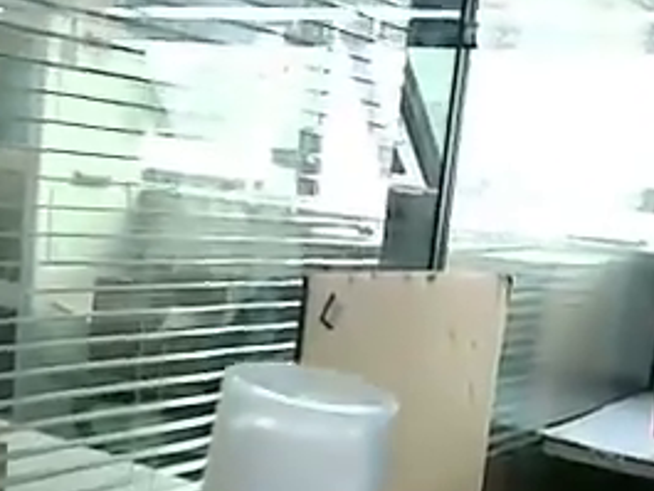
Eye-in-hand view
I want to know how far the spot at pixel <287, 119> is from the camera. Use centimetres.
109.3
I want to know how far the spot at pixel <509, 265> is from the camera. Use centimetres.
150.1
I want to know how far the spot at pixel <129, 472> is from the camera. Use centimetres.
97.9
I want to know how far the spot at pixel <90, 129> is from the camera. Use centimetres.
89.5
I want to know how far the spot at pixel <405, 191> is from the camera. Use centimetres.
127.4
I want to know how far the spot at pixel <85, 255> is from the camera. Use centimetres.
91.0
What is the Euclidean distance between the spot at pixel <405, 191> and the spot at pixel <509, 265> in centimetres?
28.8
Find the depth of the spot at pixel <373, 60>. Use centimetres.
119.1
